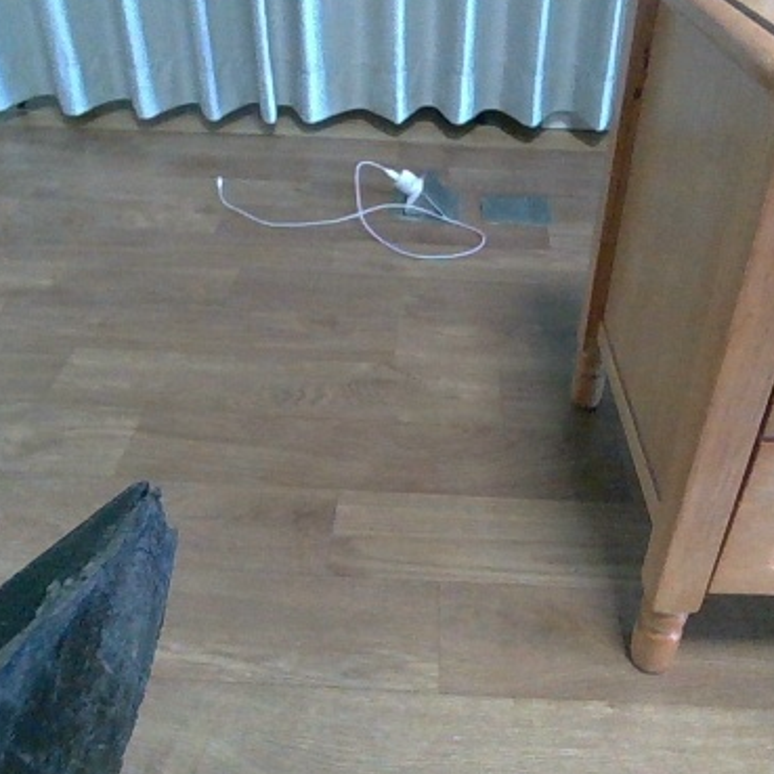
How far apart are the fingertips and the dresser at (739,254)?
41.1 centimeters
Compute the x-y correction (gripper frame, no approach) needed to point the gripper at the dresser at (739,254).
16.8 centimeters to the right, 12.2 centimeters down
